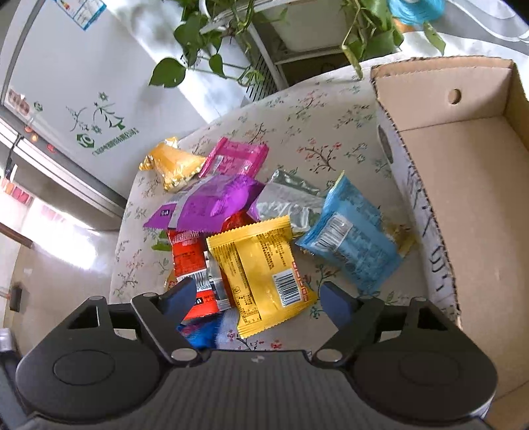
Is the light blue packet at a smaller or larger distance from the camera than the floral cloth at x=318, y=126? Say closer or farther.
closer

In this image, would the cardboard box at x=454, y=118 be right or left of the floral cloth at x=318, y=126?
right

The barcode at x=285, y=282 is the goal; which way does the floral cloth at x=318, y=126 move relative to the camera: farther or closer?
closer

Versus the cardboard box at x=454, y=118, is the light blue packet further right or further left in the image?
left

Which is it for the cardboard box at x=454, y=118 to reach the floral cloth at x=318, y=126: farther from the camera, or closer to it?
farther

Determine whether the barcode is down or up from the floral cloth at x=318, y=126 in the image.
down

